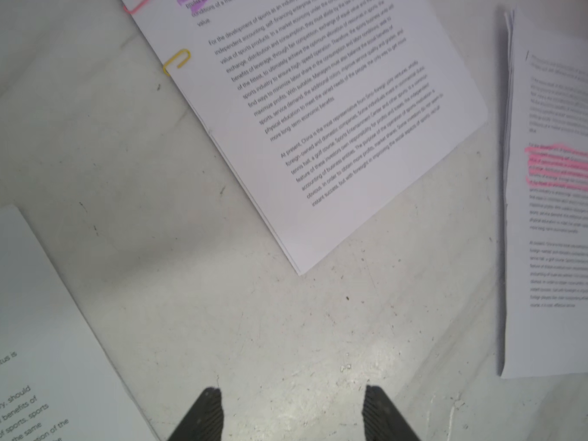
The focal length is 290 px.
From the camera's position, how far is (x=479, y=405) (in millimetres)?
236

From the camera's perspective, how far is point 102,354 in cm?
16.2

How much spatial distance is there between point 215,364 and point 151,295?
57 mm

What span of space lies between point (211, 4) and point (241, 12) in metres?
0.020

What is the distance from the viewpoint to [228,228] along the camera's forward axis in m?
0.189

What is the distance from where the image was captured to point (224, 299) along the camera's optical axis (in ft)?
0.606

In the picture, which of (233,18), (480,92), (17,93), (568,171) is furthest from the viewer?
(568,171)

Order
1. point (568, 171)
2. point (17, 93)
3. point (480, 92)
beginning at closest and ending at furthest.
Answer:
point (17, 93) < point (480, 92) < point (568, 171)

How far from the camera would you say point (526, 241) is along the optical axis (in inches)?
10.33

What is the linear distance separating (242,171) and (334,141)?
0.072m

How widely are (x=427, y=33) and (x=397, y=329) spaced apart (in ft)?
0.736

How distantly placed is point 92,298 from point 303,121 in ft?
0.562

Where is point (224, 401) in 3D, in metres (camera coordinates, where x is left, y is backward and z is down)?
(0.045, -0.179, 0.109)

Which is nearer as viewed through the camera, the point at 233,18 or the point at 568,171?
the point at 233,18

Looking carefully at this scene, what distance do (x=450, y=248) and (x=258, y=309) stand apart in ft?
0.531

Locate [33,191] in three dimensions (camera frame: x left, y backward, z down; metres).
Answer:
(0.147, -0.159, -0.015)

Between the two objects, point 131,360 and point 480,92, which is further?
point 480,92

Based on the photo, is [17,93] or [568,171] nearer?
[17,93]

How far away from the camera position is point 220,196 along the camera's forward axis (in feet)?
0.621

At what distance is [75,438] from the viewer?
0.154 metres

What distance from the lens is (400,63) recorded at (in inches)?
9.39

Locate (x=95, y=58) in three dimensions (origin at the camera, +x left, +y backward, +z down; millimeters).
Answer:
(119, -174, -90)

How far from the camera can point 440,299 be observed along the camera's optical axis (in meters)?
0.233
